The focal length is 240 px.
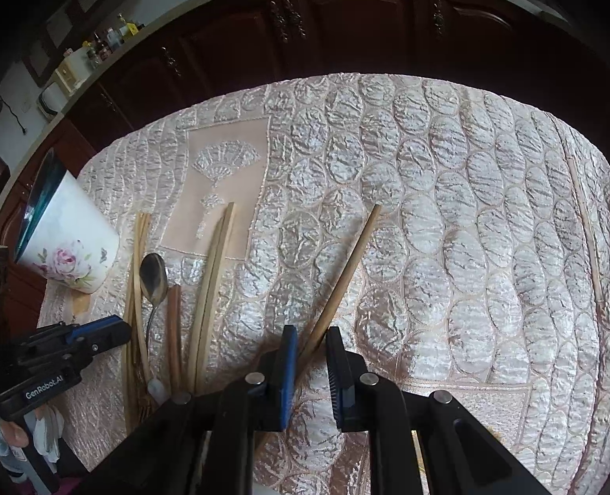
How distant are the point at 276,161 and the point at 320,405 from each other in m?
0.179

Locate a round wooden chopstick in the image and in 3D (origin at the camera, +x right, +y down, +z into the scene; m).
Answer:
[344, 279], at (0.022, 0.018, 0.137)

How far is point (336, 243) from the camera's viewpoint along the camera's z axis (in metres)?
0.154

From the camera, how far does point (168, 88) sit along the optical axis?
657 mm

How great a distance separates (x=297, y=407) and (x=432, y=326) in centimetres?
8.7

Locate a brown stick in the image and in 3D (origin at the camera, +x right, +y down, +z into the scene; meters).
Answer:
(173, 330), at (-0.094, 0.057, 0.146)

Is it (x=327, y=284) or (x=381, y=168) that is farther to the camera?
(x=381, y=168)

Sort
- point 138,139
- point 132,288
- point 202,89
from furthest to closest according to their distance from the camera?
point 202,89
point 138,139
point 132,288

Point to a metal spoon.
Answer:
[153,281]

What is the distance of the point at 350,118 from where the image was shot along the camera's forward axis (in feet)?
0.567

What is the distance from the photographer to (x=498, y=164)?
0.452ft

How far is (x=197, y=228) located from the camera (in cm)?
18.9

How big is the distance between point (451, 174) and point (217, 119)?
215 mm

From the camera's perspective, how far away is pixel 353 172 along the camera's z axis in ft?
0.567

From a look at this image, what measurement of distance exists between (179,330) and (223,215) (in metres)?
0.096

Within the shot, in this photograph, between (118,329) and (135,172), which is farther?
(135,172)

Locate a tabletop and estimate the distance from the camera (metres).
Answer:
(442,197), 0.151 metres

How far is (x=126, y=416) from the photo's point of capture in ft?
0.392

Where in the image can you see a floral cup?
[74, 248]

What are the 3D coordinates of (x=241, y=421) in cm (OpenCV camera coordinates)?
(-1.8, 4.9, 5.4)

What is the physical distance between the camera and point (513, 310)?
0.348 feet

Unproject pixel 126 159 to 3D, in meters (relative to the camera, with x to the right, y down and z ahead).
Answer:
(-0.244, -0.129, 0.250)
